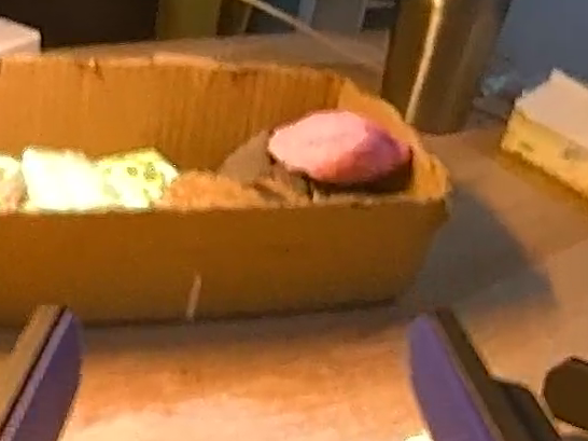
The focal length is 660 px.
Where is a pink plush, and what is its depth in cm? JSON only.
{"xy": [337, 148], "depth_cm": 29.7}
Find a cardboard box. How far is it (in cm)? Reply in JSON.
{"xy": [127, 265], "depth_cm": 24.4}
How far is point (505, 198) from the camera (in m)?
0.418
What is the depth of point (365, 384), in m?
0.263
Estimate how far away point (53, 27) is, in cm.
95.0
